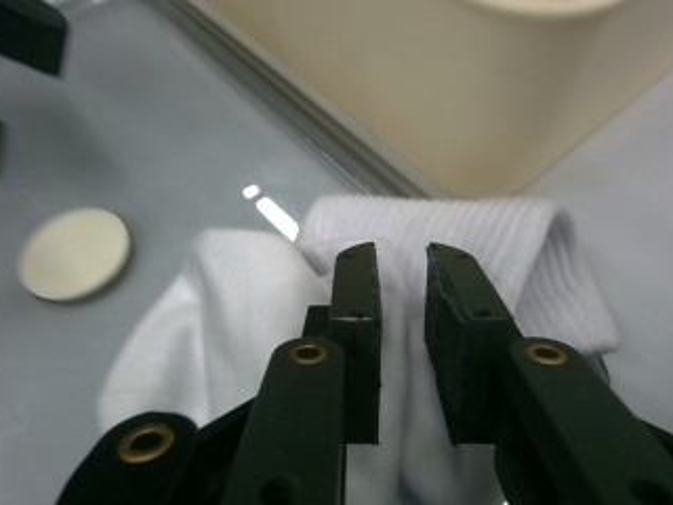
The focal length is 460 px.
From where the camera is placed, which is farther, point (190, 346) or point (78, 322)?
point (78, 322)

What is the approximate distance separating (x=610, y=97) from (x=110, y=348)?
0.604 ft

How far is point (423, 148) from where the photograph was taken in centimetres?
15.1

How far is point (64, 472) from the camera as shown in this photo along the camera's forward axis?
0.407 feet

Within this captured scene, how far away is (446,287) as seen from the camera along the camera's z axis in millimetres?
82

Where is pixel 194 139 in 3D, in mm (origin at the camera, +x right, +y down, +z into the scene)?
(-57, -45, 187)

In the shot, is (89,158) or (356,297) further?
(89,158)

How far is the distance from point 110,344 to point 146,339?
3.8 cm

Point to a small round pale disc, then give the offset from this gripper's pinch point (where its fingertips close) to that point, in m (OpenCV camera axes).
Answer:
[76,253], offset (-0.101, -0.006, 0.043)

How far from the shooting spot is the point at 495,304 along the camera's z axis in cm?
7.4

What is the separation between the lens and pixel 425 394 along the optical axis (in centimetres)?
9.4

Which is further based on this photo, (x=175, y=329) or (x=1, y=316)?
(x=1, y=316)

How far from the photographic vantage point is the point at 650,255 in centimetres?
14.5

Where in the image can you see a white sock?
(537, 261)

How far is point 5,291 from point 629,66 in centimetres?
21.5

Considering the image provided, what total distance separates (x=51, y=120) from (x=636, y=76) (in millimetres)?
232

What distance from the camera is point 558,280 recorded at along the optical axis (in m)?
0.105

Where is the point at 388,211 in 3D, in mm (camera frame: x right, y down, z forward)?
(14, -11, 118)

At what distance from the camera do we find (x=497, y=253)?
0.318 ft
